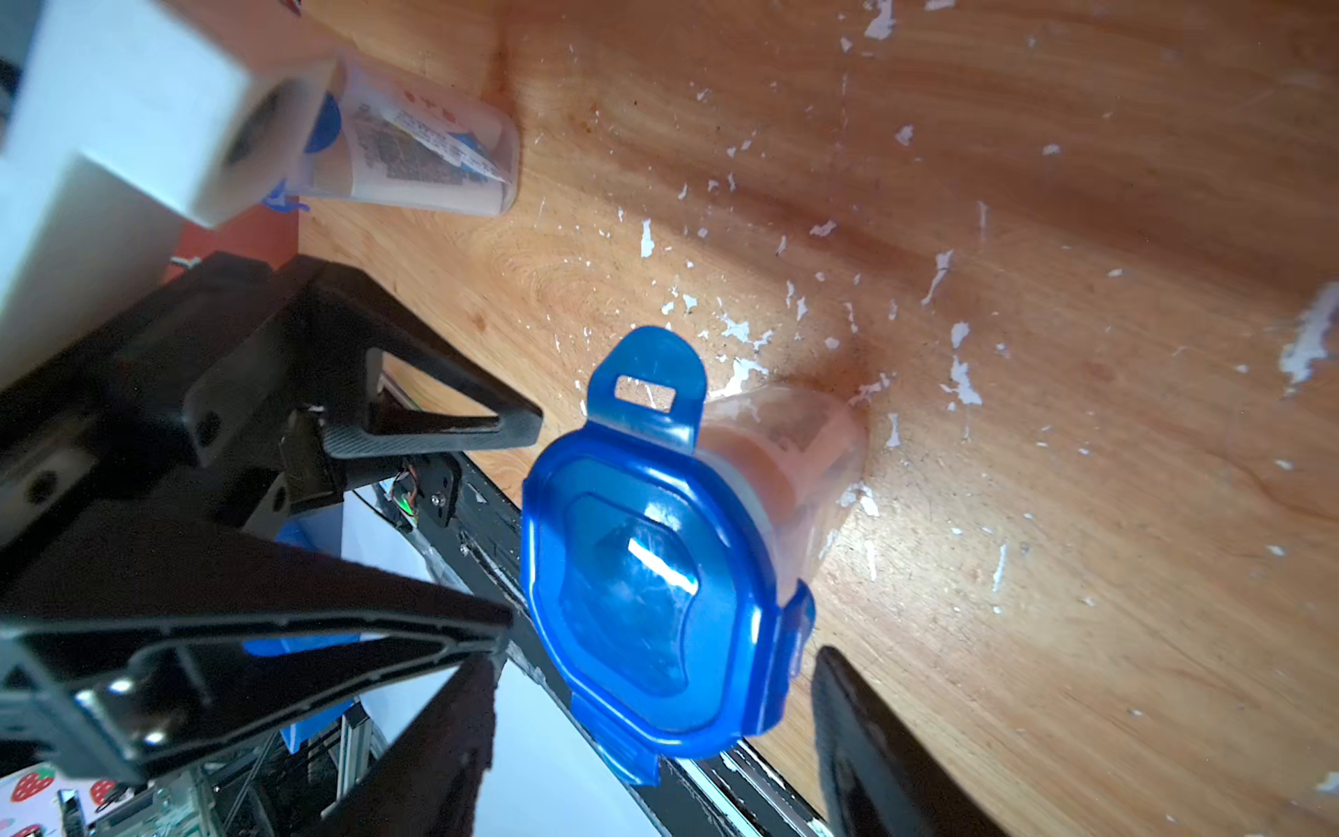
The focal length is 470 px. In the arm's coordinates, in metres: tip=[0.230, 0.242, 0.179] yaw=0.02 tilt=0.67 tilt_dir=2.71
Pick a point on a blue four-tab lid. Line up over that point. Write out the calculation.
Blue four-tab lid: at (671, 640)
Going straight down, the gripper lands at: (720, 610)
Gap right in the picture ≈ -0.014 m
Gap up in the picture ≈ -0.014 m
Picture right, in the arm's axes = (cos(yaw), sin(yaw)) = (cos(0.02), sin(0.02)) = (1.000, 0.020)
Picture up, in the arm's axes = (-sin(yaw), cos(yaw)) = (-0.020, 1.000)
Move = gap right × picture right + gap up × picture up = -0.014 × (1.000, 0.020) + (-0.014) × (-0.020, 1.000) = (-0.014, -0.014) m
Target = tip + move = (0.230, 0.242) + (-0.014, -0.014) = (0.216, 0.228) m
Distance to move = √((-0.014)² + (-0.014)²) = 0.01980 m
Lined up before the move (within 0.02 m)? 0.01980 < 0.02, so yes
